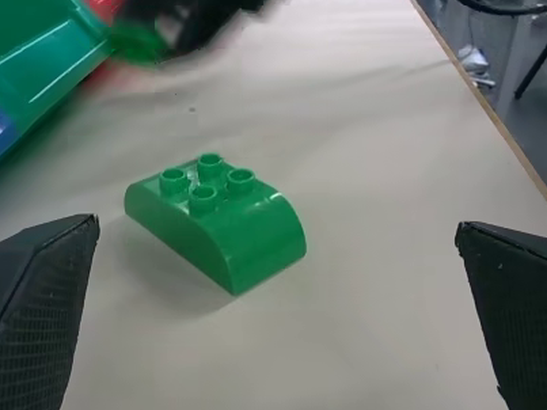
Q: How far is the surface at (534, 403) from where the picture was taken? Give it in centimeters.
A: ~7.9 cm
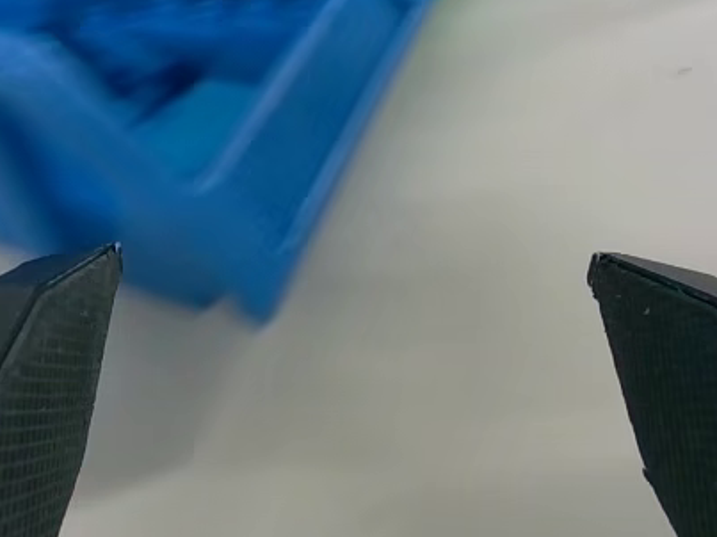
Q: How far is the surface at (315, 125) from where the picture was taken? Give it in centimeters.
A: ~17.1 cm
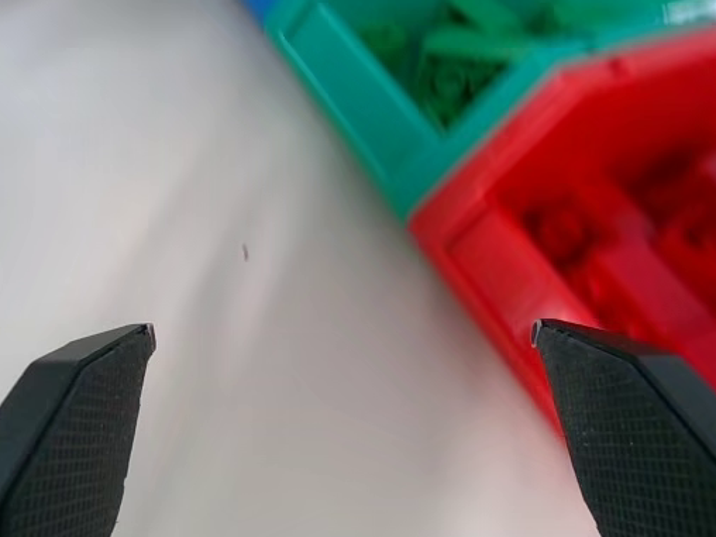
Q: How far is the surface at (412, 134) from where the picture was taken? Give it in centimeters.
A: ~19.8 cm
